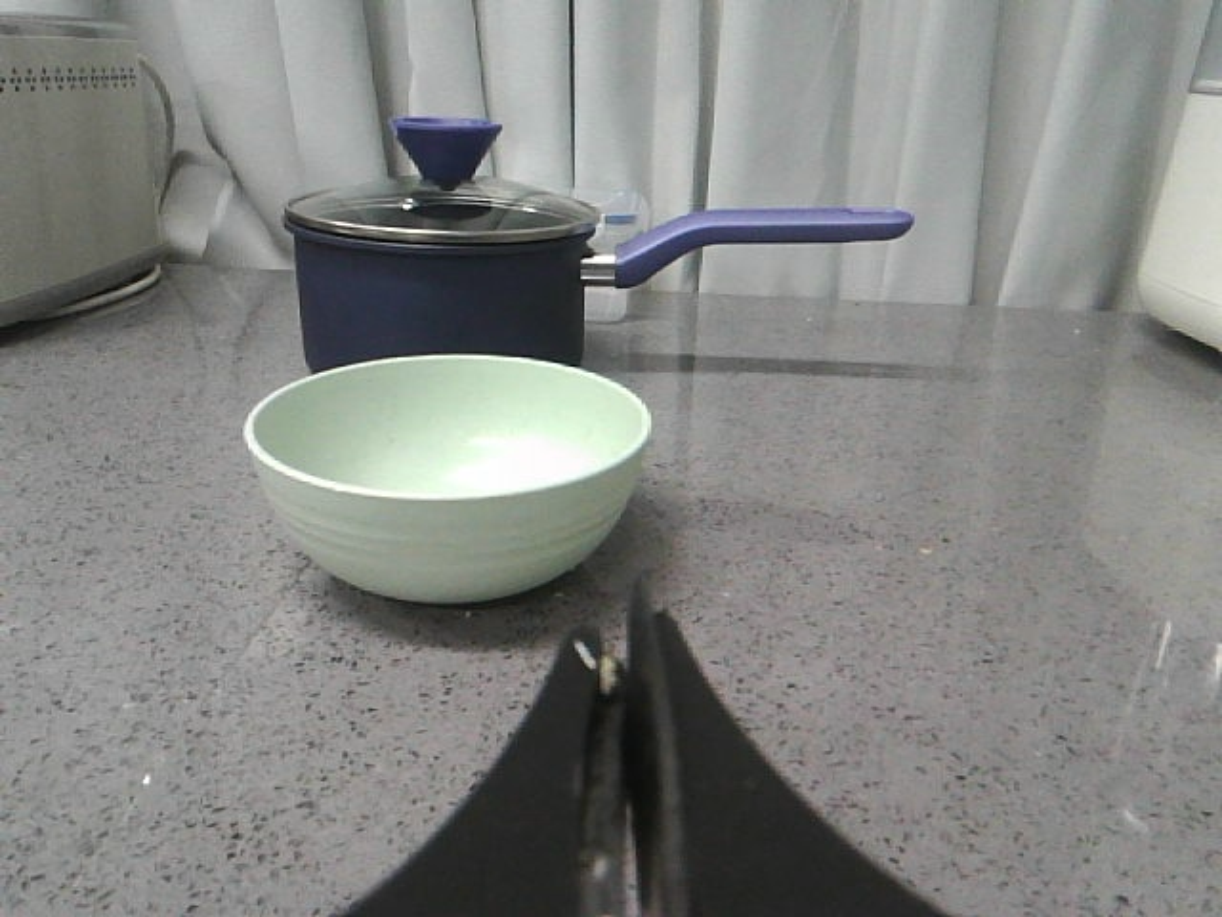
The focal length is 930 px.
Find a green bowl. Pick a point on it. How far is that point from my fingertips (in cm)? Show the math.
Where the fingertips would meet: pixel (623, 692), depth ≈ 11.7 cm
Green bowl: pixel (443, 478), depth ≈ 36.9 cm
Forward = object depth - fingertip depth = 36.9 - 11.7 = 25.2 cm
Right of the fingertips ≈ -6.9 cm
Down from the fingertips ≈ -1.6 cm
Straight-line distance = sqrt(forward^2 + right^2 + down^2) = sqrt(25.2^2 + (-6.9)^2 + (-1.6)^2) = 26.2 cm
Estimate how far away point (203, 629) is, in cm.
29.3
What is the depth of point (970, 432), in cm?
45.9
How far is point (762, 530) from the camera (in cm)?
35.9
